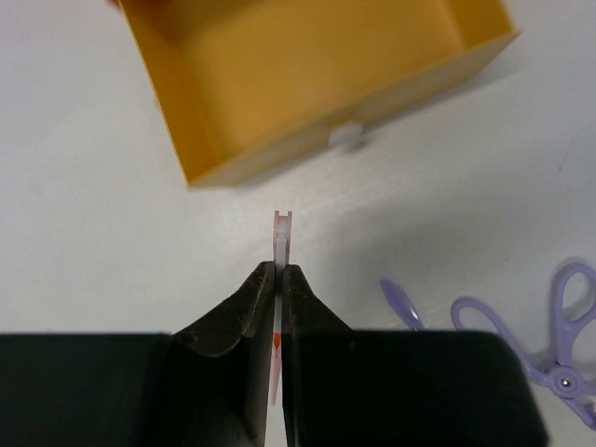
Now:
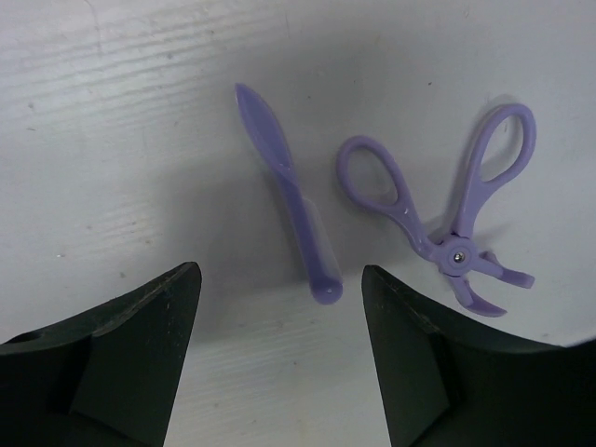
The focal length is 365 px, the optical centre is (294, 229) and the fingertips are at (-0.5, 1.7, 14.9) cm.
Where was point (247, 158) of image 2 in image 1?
[386, 314]
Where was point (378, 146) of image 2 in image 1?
[479, 303]
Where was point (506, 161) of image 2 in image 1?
[586, 304]
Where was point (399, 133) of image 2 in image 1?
[492, 293]
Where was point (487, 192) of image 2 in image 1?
[576, 329]
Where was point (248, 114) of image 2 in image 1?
[388, 294]
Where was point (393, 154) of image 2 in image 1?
[492, 306]
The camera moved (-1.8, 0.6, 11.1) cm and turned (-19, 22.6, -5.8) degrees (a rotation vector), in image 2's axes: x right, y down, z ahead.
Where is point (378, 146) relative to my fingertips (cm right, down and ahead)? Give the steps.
Match in image 1: (479, 303)
Lens distortion: small
With the camera's turn undone = (479, 303) rotated by (19, -22.6, 5.8) degrees = (318, 187)
Disparity in x = 318 − 378 = -60 px
Pixels from centre = 318 − 294 = 24 px
Depth = (focal length × move right − pixels from centre × move ahead) / disparity = (365 × (-1.8) − 24 × 11.1) / (-60) = (-657 − 266.4) / (-60) = -923.4 / (-60) = 15.4 cm
Right of the camera = (x − centre x) × depth / focal length = (378 − 294) × 15.4 / 365 = 3.5 cm
Down from the camera = (y − centre y) × depth / focal length = (146 − 229) × 15.4 / 365 = -3.5 cm
From the fingertips = (right, down, depth) − fingertips = (3.5, -3.5, 15.4) − (-0.5, 1.7, 14.9) = (4.0, -5.2, 0.5) cm
Between the fingers? no
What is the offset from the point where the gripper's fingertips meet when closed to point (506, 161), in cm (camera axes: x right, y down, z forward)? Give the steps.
Match in image 1: (586, 304)
Lens distortion: small
With the camera's turn undone = (586, 304) rotated by (19, -22.6, 5.8) degrees = (394, 195)
Disparity in x = 394 − 506 = -112 px
Pixels from centre = 394 − 294 = 100 px
Depth = (focal length × move right − pixels from centre × move ahead) / disparity = (365 × (-1.8) − 100 × 11.1) / (-112) = (-657 − 1110) / (-112) = -1767 / (-112) = 15.8 cm
Right of the camera = (x − centre x) × depth / focal length = (506 − 294) × 15.8 / 365 = 9.2 cm
Down from the camera = (y − centre y) × depth / focal length = (161 − 229) × 15.8 / 365 = -2.9 cm
From the fingertips = (right, down, depth) − fingertips = (9.2, -2.9, 15.8) − (-0.5, 1.7, 14.9) = (9.7, -4.6, 0.9) cm
Between the fingers? no
